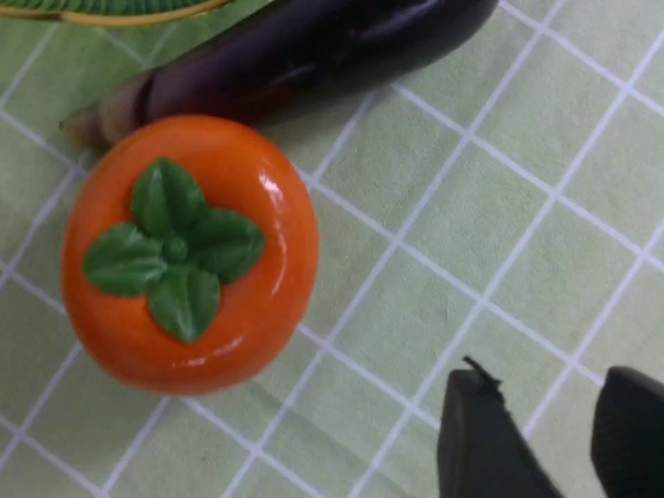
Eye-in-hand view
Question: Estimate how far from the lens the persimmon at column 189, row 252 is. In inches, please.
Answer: about 6.9 inches

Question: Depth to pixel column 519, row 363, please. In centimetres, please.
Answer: about 23.9 centimetres

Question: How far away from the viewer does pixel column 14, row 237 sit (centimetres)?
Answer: about 23.8 centimetres

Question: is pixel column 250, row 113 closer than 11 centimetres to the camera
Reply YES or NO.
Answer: NO

